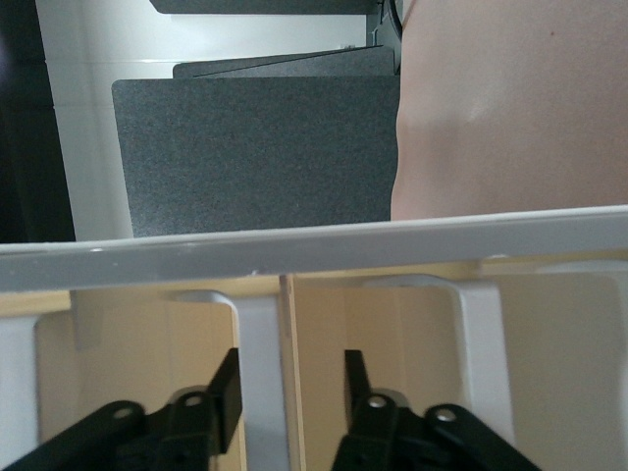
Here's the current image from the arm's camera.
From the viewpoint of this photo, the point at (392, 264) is 0.11m away.
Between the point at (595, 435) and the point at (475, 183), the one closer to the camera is the point at (595, 435).
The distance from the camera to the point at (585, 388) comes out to 0.16m.
